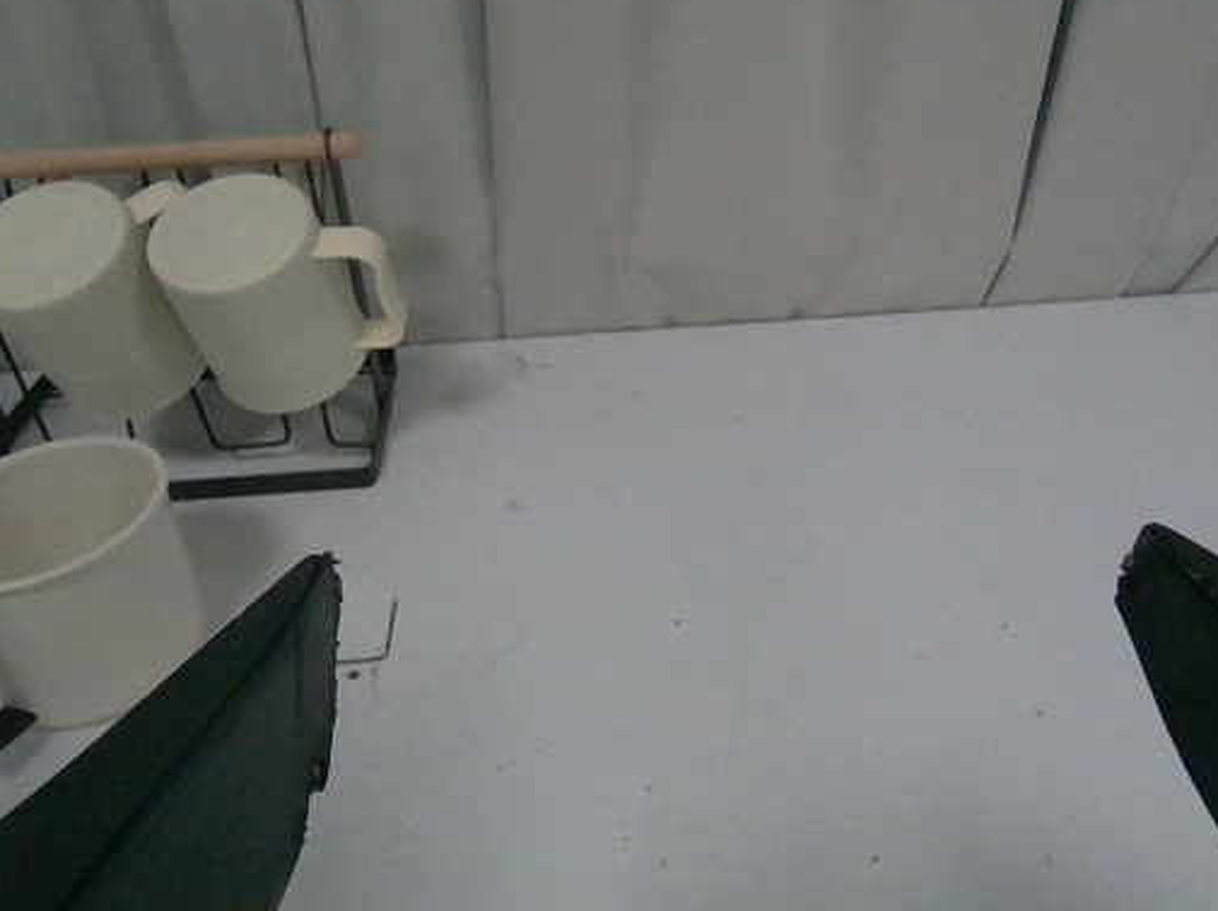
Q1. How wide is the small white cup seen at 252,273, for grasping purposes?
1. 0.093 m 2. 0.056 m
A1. 1

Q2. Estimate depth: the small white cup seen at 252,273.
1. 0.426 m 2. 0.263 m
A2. 1

